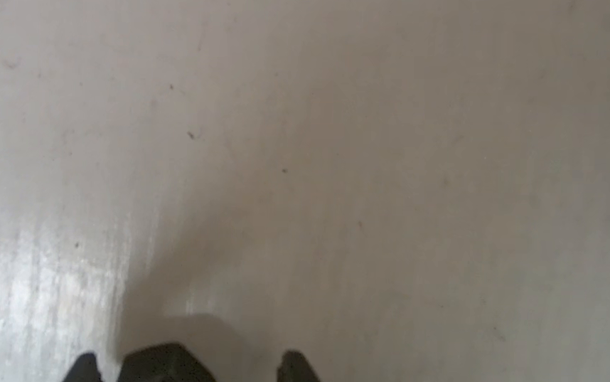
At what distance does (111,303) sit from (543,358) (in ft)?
0.304

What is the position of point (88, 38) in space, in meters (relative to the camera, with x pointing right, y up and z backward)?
(-0.043, 0.028, -0.086)

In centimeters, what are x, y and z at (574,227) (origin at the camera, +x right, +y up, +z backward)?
(5.2, -0.5, -11.6)

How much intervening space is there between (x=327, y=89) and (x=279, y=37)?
0.046ft

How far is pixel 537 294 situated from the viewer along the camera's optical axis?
0.119 meters

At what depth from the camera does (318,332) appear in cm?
11.3

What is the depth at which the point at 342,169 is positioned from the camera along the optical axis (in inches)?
4.10

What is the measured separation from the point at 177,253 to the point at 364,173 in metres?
0.042

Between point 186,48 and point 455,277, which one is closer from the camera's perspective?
point 186,48

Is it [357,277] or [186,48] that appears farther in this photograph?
[357,277]

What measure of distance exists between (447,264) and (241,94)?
0.055 meters

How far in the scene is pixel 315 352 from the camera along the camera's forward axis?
0.114 metres

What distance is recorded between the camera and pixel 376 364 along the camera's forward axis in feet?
0.385

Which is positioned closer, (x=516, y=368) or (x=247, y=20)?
(x=247, y=20)

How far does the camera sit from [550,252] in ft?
0.383

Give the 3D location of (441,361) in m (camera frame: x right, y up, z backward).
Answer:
(0.027, -0.033, -0.120)

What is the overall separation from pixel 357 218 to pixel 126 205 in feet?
0.159

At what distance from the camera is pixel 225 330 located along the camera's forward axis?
0.109 m

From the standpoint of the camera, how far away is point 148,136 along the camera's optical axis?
0.094 m

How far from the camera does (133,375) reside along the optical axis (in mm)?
99

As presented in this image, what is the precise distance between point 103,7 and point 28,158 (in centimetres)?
3.3
